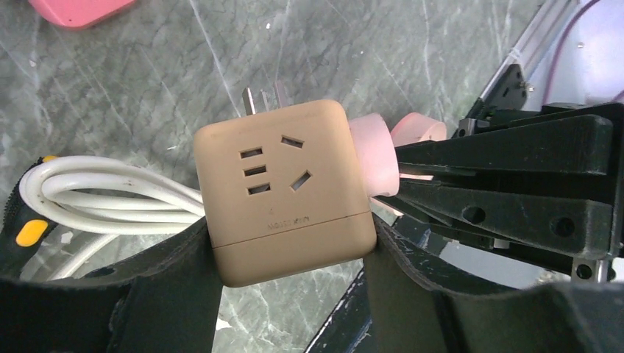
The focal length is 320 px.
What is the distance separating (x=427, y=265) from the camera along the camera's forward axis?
0.084 meters

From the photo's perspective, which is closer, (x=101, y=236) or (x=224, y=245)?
(x=224, y=245)

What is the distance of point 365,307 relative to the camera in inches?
15.02

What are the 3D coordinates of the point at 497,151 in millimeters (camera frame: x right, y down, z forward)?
(83, -12, 141)

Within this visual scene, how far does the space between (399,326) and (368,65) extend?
0.265 metres

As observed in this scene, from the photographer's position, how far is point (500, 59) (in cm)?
42.2

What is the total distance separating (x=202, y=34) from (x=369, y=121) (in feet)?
0.509

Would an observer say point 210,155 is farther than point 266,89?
No

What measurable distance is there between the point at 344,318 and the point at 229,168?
314mm

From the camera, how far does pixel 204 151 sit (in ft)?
0.351

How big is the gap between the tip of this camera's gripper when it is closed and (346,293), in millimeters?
244

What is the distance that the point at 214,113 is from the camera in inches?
9.25

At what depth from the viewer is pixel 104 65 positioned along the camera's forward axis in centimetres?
19.2

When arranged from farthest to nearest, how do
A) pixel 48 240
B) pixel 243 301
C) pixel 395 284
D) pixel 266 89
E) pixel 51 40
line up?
pixel 243 301
pixel 266 89
pixel 48 240
pixel 51 40
pixel 395 284

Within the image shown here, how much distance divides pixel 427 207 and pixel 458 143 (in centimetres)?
3.4

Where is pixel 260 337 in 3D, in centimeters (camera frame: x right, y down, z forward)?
(-5.0, 15.5, 30.7)

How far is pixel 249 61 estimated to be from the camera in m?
0.240

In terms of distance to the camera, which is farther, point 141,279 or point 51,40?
point 51,40

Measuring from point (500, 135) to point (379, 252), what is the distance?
0.082 m

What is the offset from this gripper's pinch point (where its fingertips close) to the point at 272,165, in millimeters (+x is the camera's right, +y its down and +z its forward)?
(-7, -22, -42)

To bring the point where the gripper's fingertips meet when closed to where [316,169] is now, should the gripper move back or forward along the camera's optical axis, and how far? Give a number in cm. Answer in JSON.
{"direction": "back", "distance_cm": 4.2}

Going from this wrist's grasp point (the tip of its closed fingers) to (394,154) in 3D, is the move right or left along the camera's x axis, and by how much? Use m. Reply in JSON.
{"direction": "right", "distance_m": 0.037}

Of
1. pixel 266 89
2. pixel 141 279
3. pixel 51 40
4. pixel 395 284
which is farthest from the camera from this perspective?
pixel 266 89

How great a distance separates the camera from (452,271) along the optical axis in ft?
0.260

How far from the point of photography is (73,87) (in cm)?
18.6

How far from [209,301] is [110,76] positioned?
16.1 centimetres

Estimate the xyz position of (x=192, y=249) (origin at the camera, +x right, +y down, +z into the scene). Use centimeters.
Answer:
(-3.6, 2.2, 9.7)
